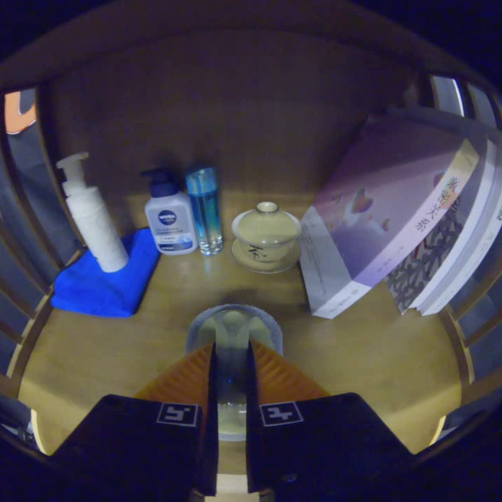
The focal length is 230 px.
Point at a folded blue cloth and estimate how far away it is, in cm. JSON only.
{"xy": [106, 282], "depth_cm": 23.9}
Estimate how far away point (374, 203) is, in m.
0.167
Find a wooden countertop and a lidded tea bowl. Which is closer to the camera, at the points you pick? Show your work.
Wooden countertop: pixel (106, 348), depth ≈ 18.8 cm
Lidded tea bowl: pixel (265, 235), depth ≈ 23.5 cm
Depths: 18.8 < 23.5
Answer: wooden countertop
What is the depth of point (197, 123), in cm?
21.6
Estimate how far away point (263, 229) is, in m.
0.238
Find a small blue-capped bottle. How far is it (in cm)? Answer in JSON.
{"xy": [169, 218], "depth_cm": 25.7}
